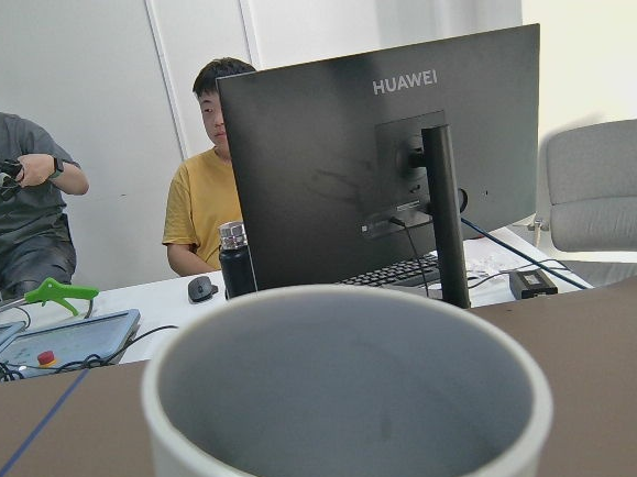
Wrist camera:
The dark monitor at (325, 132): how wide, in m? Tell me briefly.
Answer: The breadth of the dark monitor at (325, 132) is about 0.316 m.
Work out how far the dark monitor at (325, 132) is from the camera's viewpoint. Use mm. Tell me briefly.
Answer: The dark monitor at (325, 132) lies at roughly 702 mm from the camera.
